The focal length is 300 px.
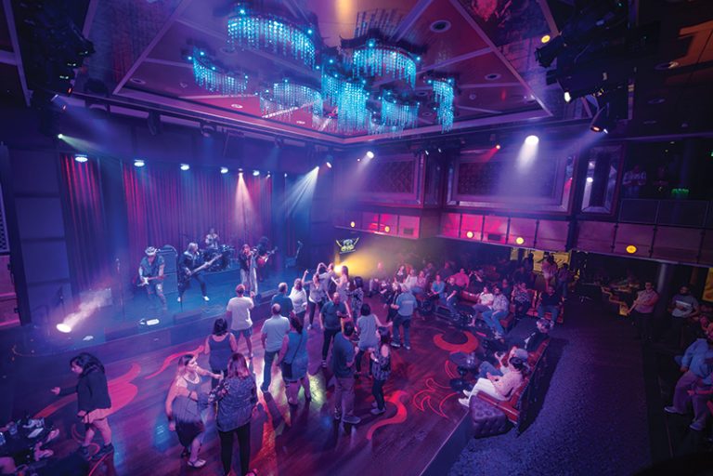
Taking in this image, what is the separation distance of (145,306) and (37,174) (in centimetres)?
380

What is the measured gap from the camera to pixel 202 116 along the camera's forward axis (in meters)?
7.13

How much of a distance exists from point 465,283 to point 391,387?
4687 millimetres

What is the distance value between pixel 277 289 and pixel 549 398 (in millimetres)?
7528

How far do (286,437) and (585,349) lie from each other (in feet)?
22.3

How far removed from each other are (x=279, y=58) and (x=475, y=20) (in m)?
2.54

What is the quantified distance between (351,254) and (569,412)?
27.4 feet

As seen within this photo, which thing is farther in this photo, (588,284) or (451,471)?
(588,284)

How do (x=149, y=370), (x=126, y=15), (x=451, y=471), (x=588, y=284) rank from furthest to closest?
(x=588, y=284) → (x=149, y=370) → (x=451, y=471) → (x=126, y=15)

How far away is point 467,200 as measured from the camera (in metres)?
8.96

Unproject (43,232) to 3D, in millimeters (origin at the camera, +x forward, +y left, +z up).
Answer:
(6527, 6806, 111)

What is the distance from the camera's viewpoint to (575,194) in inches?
283

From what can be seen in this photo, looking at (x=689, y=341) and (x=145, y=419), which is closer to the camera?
(x=145, y=419)

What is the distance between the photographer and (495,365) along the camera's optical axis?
6.47 metres

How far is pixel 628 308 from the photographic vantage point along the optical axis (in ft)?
31.1

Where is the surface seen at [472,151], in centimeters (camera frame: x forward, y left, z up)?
(867, -334, 251)

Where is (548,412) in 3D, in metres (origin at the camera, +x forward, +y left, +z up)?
(5.08, -3.24, -2.94)

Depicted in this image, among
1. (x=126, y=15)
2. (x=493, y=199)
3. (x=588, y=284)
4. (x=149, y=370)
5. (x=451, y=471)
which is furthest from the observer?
(x=588, y=284)

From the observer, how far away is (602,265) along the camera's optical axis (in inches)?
452

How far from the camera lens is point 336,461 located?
4.12m

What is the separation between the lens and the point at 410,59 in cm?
379

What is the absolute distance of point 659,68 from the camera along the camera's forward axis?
3682mm

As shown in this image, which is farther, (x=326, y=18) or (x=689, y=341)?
(x=689, y=341)
